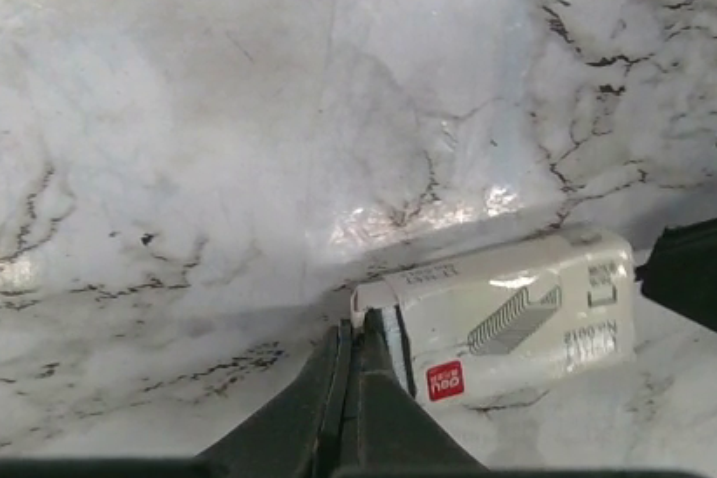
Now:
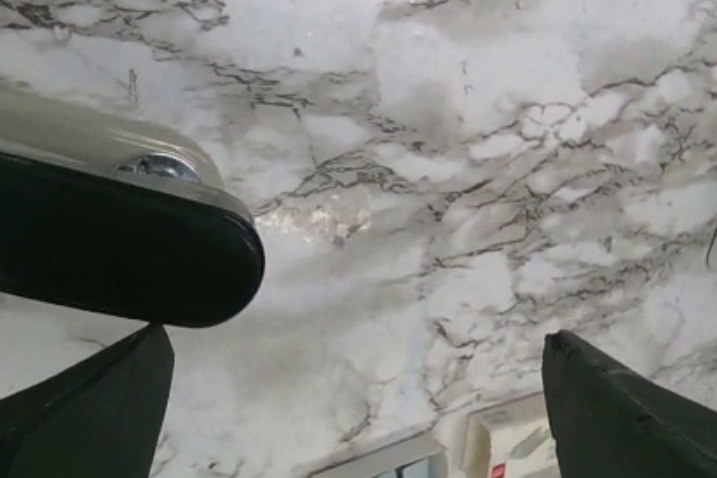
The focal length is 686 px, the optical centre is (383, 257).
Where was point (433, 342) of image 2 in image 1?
[544, 48]
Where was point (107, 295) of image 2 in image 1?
moved
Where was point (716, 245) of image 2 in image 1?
out of view
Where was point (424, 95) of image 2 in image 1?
out of view
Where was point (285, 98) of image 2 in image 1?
out of view
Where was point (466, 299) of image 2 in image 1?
out of view
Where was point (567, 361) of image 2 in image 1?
on the gripper
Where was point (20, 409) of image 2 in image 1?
on the gripper
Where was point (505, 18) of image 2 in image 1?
out of view
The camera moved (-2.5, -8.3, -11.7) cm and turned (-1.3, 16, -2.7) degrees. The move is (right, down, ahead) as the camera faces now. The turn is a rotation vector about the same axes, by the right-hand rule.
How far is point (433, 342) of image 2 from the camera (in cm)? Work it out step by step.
Match in image 1: (544, 48)
Lens distortion: small
Corrected for the turn = (544, 48) rotated by (1.3, -16, 2.7) degrees = (360, 40)
Disparity in y = 40 - 342 = -302 px
Pixels from centre = 40 - 257 = -217 px
Depth = (focal length * move down - pixels from centre * move ahead) / disparity = (686 * (-8.3) - (-217) * (-11.7)) / (-302) = (-5693.8 - 2538.9) / (-302) = -8232.7 / (-302) = 27.3 cm
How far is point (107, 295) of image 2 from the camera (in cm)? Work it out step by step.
Match in image 1: it moved, so can't triangulate
Estimated depth: about 13.5 cm
